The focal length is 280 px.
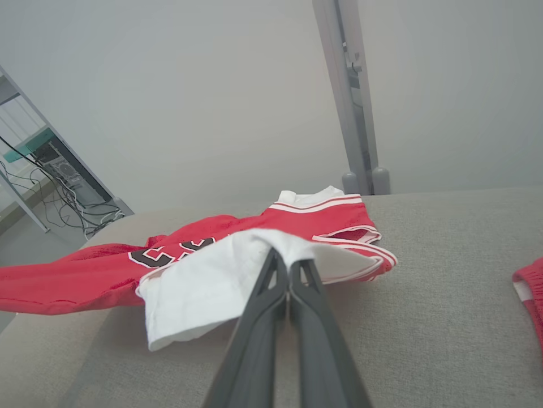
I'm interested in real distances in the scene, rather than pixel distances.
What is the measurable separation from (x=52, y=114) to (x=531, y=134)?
1.241 metres

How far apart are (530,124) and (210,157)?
0.729 metres

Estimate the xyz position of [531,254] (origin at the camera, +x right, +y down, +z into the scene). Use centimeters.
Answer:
(26.3, 5.1, 26.1)

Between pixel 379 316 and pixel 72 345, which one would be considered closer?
pixel 379 316

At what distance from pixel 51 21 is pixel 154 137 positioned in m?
0.345

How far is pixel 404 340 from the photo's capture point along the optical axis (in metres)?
0.241

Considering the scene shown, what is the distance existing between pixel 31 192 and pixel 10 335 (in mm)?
1445

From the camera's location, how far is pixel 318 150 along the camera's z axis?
2.211 ft

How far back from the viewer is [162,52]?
2.098 ft

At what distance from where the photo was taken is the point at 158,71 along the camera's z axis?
0.674m

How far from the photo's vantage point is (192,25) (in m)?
0.580

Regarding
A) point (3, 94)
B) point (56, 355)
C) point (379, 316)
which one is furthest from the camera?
point (3, 94)

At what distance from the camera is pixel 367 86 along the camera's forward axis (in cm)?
54.5

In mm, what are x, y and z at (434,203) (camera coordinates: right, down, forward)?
(225, -1, 373)

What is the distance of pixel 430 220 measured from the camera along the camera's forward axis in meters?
0.346

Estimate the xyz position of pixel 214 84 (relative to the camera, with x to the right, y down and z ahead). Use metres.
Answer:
(-0.133, -0.280, 0.652)

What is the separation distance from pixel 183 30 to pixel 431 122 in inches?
21.68

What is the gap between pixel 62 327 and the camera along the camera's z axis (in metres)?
0.416

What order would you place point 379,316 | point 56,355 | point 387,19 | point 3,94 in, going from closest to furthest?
1. point 379,316
2. point 56,355
3. point 387,19
4. point 3,94

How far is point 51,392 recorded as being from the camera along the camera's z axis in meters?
0.336

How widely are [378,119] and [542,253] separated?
1.300ft

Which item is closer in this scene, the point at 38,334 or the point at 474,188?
the point at 38,334
